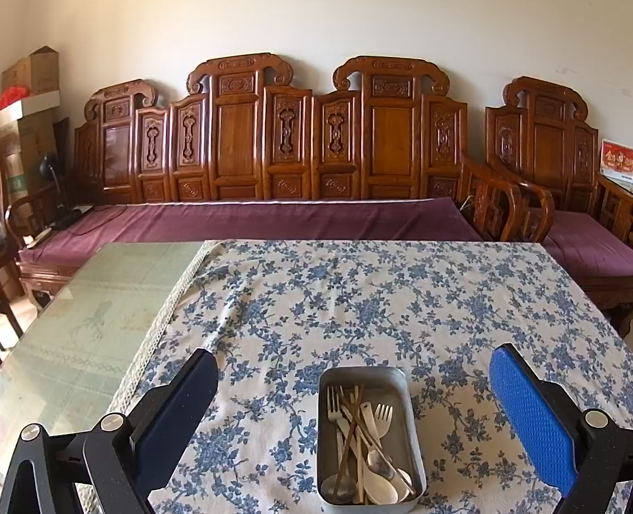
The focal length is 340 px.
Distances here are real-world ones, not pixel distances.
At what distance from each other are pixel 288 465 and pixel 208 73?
62.10 inches

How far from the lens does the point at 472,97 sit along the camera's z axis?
52.77 inches

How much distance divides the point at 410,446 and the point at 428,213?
1077 millimetres

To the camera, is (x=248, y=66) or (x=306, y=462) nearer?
(x=306, y=462)

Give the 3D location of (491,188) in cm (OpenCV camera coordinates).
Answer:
(62.5, -24.9, 108.0)

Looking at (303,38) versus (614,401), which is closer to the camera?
(614,401)

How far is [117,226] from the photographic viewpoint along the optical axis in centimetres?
133.7

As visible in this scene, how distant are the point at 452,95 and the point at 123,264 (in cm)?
148.7

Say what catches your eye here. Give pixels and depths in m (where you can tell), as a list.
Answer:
- glass-topped table (82, 315)
- grey metal tray (411, 425): 0.379 m
- blue-flowered tablecloth (384, 299): 0.681 m
- carved wooden sofa (301, 156): 1.466 m

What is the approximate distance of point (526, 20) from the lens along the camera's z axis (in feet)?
3.619

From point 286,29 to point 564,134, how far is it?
4.775 feet

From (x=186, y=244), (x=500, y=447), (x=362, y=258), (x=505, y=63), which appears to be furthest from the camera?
(x=505, y=63)

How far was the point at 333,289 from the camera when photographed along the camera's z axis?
28.24 inches

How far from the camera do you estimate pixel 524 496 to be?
290mm

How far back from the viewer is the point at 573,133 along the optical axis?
1.266m

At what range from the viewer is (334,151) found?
1447 millimetres

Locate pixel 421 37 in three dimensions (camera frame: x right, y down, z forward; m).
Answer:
(0.451, -1.004, 1.245)

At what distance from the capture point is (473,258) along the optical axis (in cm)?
80.7
